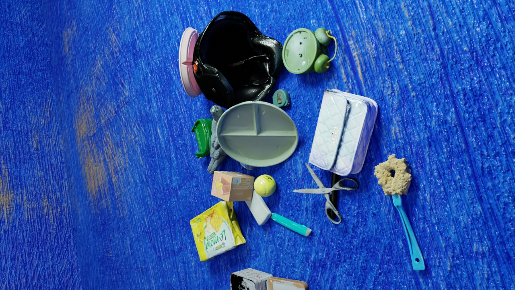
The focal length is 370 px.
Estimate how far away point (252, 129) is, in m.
1.016
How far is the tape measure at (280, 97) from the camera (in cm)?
106.2
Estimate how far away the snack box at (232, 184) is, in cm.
115.1
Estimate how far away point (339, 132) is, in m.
0.853
